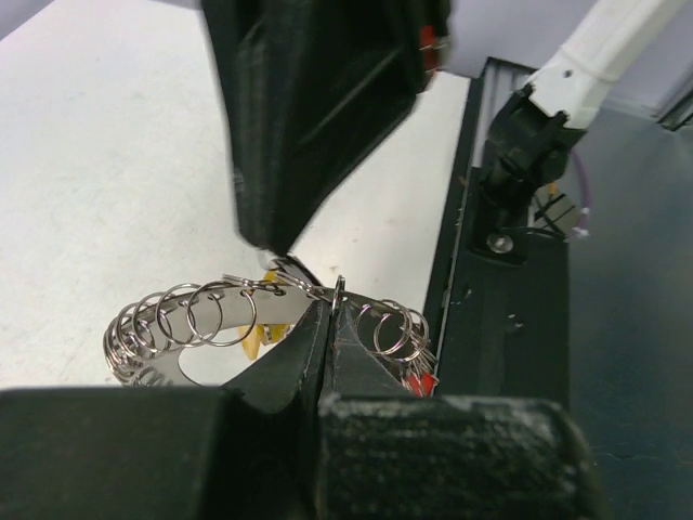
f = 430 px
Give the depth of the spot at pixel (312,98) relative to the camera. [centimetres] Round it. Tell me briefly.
Roughly 13 cm from the viewpoint.
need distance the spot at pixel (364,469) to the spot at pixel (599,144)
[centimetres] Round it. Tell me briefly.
They're about 74 cm apart.
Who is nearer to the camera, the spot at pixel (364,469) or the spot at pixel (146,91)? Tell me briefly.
Pretty sure it's the spot at pixel (364,469).
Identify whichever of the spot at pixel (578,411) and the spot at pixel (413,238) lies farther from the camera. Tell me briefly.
The spot at pixel (413,238) is the farther one.
